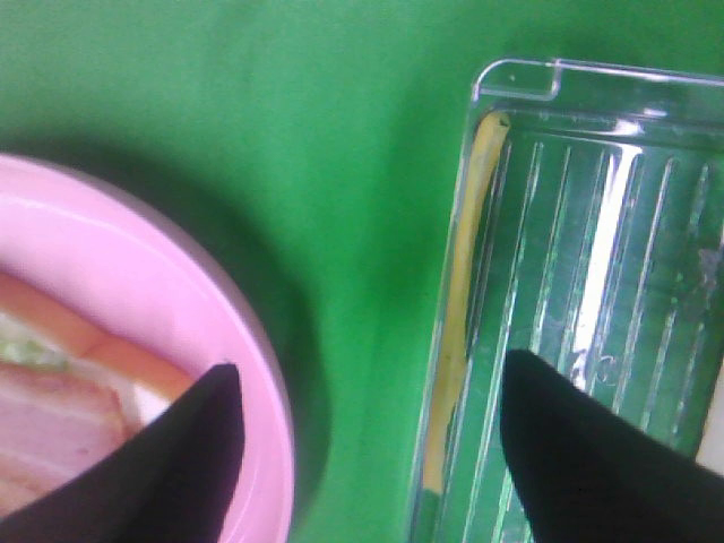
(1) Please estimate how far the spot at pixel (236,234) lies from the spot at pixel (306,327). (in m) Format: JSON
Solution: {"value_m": 0.045}
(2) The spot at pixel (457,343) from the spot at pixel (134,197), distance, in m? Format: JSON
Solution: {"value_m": 0.131}
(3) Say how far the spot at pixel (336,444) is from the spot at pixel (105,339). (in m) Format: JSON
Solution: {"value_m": 0.098}
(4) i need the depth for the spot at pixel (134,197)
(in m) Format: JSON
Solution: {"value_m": 0.203}
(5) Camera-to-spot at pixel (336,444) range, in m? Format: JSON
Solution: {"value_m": 0.229}
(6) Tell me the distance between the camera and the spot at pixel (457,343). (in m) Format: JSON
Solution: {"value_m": 0.217}
